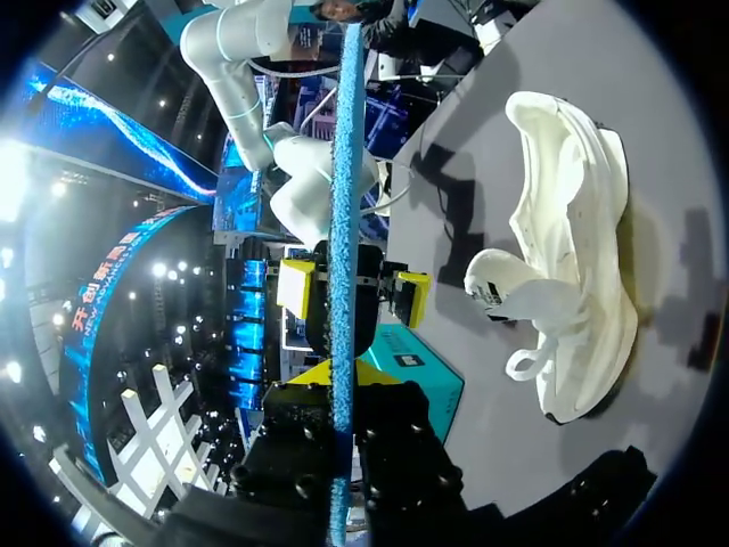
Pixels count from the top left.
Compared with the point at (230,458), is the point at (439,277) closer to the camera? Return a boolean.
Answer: true
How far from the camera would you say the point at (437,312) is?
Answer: I'd say 0.504 m.
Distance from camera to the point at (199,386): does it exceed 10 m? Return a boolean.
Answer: false
